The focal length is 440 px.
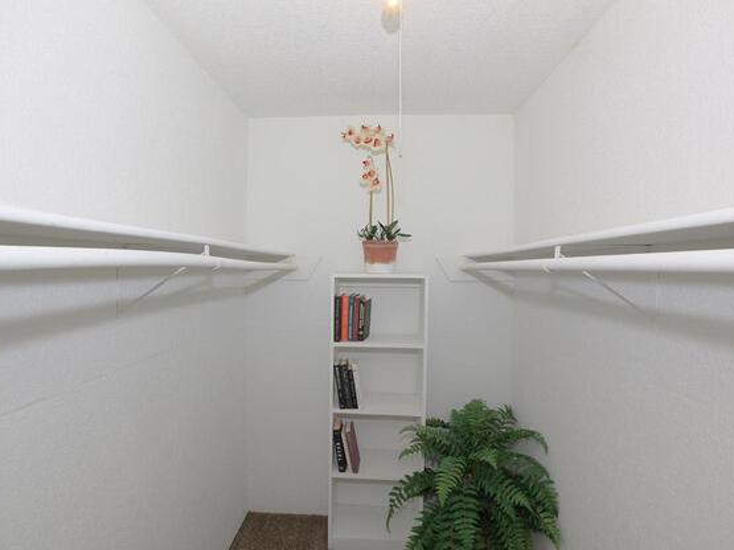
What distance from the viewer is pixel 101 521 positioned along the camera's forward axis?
122cm

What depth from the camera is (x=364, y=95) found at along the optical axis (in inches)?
91.4

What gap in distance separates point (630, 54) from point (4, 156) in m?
1.71

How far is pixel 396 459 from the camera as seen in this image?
246 centimetres

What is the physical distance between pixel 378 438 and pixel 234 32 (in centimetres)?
218

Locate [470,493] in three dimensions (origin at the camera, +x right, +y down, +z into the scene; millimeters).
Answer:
(424, 903, 1816)

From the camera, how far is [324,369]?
265cm

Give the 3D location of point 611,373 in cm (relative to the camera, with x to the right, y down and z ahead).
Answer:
(80, 32, 145)

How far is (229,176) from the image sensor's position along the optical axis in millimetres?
2368

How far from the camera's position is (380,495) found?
8.29 feet

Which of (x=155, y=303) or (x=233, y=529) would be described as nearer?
(x=155, y=303)

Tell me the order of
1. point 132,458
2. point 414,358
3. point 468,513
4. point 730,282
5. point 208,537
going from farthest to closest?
point 414,358 → point 208,537 → point 468,513 → point 132,458 → point 730,282

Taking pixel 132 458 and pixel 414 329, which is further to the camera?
pixel 414 329

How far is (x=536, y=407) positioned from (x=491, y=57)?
5.31ft

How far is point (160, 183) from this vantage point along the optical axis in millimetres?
1585

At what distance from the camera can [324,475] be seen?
8.66 ft

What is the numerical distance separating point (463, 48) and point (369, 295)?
1.39 metres

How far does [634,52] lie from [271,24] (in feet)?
4.04

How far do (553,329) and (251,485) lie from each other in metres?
1.99

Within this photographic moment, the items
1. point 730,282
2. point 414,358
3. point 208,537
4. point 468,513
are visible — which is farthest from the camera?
point 414,358

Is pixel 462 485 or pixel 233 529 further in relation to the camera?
pixel 233 529

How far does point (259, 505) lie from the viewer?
2.66 metres

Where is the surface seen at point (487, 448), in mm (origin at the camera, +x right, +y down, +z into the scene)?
(513, 745, 1887)
